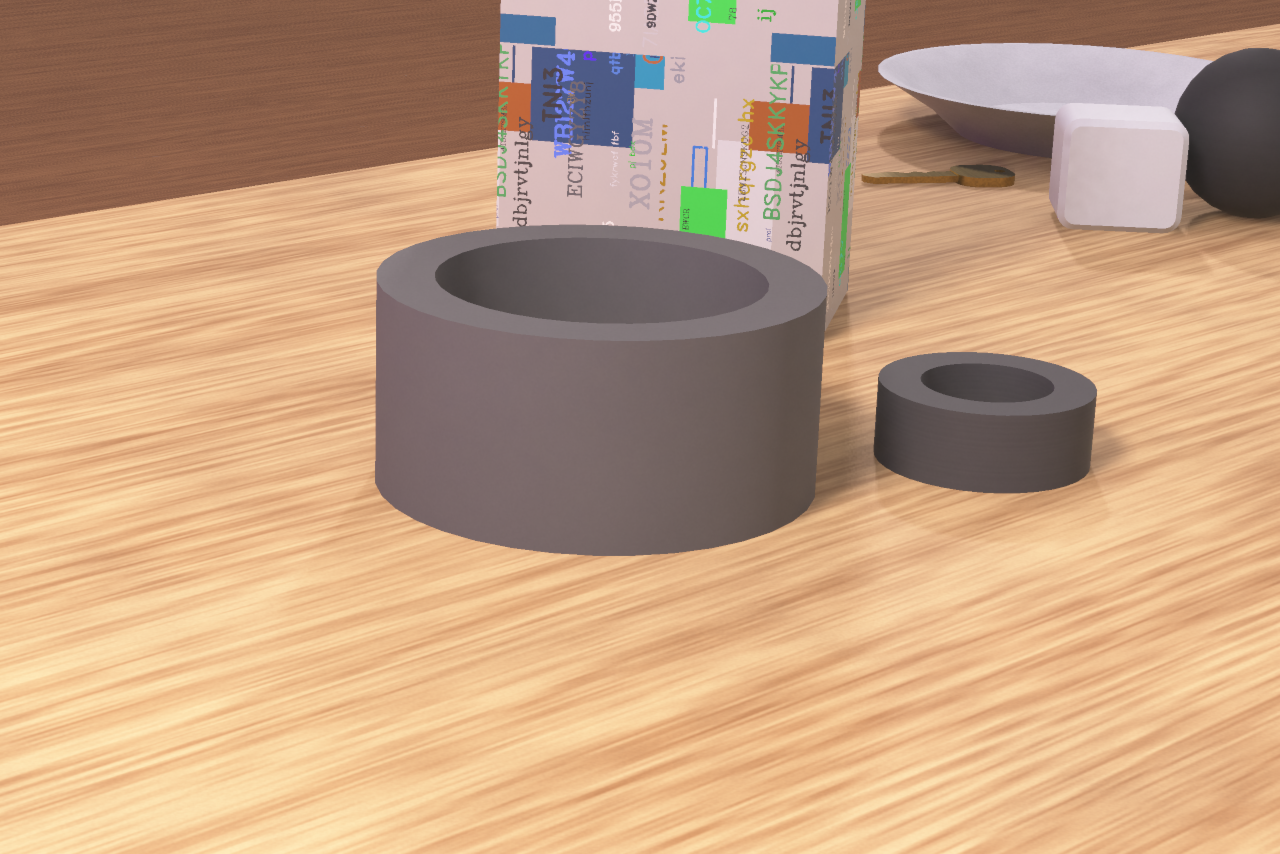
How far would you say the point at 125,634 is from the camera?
0.52 meters

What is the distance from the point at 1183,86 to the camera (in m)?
1.06

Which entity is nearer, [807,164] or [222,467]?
[222,467]

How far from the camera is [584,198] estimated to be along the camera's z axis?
28.98 inches

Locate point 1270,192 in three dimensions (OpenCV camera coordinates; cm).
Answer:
(20.7, -7.7, 87.9)

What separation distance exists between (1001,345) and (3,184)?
9.597 ft

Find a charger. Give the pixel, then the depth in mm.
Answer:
[1118, 168], 869 mm

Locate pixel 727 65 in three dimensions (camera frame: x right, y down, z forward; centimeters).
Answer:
(2.3, -9.7, 71.7)

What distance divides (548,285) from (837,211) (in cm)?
13.1

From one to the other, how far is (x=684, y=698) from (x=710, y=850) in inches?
2.45

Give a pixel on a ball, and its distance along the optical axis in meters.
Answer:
[1235, 132], 0.872 meters

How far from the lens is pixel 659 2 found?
0.72 m

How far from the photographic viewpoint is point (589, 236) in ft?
2.12

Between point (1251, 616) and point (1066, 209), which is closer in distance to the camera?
point (1251, 616)

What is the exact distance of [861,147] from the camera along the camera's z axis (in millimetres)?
990

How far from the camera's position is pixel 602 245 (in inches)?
25.37

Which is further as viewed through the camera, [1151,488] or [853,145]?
[853,145]

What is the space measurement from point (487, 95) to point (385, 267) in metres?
3.62

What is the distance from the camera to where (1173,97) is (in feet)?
3.47
